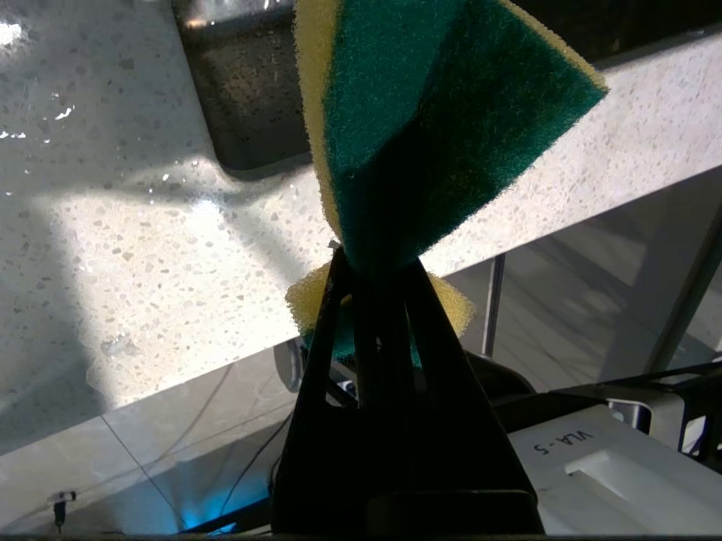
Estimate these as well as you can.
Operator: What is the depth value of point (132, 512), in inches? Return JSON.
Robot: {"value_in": 56.2}
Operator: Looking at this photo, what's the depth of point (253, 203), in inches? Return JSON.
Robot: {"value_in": 8.4}
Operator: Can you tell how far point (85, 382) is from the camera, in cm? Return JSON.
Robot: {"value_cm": 22.4}
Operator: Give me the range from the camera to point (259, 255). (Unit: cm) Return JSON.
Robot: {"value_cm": 23.0}
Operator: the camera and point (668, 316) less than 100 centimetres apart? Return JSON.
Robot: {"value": true}
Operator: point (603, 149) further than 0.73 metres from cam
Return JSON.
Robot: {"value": false}
